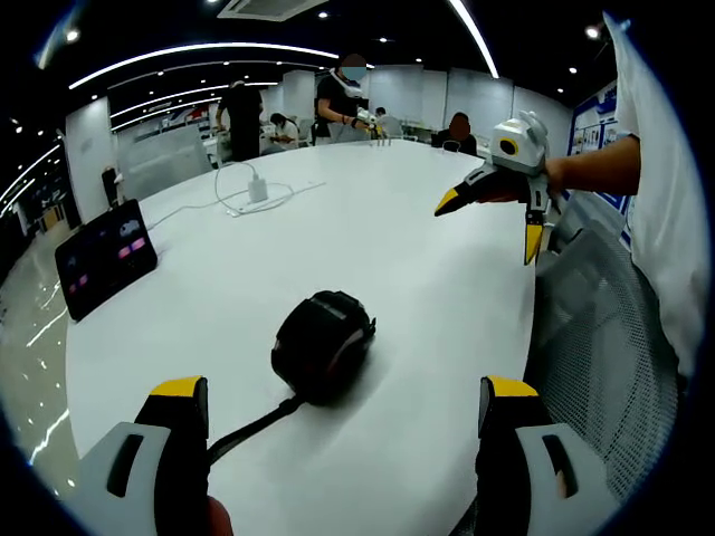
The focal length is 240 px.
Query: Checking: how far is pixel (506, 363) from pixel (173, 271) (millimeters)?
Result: 507 millimeters
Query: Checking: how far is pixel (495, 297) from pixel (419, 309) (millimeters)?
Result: 129 millimeters
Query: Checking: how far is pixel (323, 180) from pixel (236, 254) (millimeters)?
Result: 429 millimeters
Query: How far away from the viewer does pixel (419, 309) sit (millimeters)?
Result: 284 millimeters
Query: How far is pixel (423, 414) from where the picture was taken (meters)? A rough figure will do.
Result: 0.18 meters
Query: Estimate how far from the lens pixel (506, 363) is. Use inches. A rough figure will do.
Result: 8 inches
